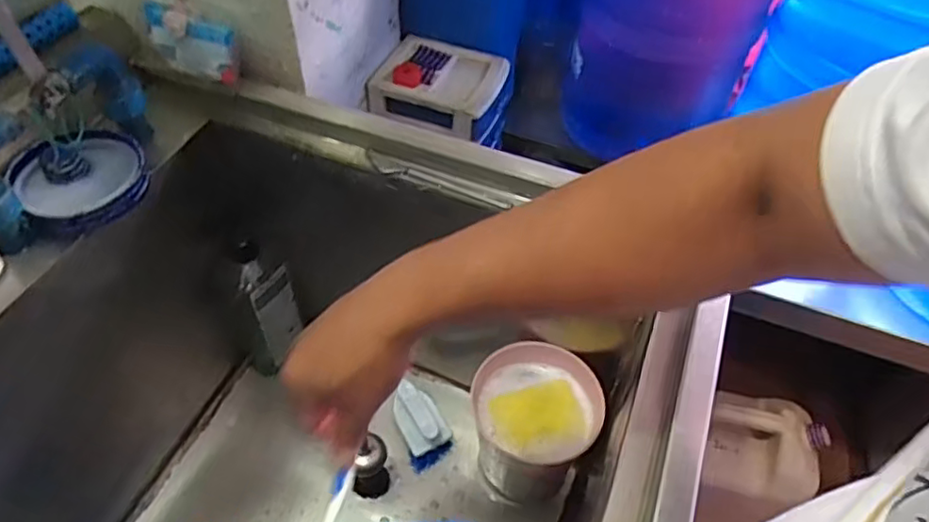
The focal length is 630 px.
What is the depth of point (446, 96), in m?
0.85
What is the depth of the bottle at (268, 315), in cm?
82.6
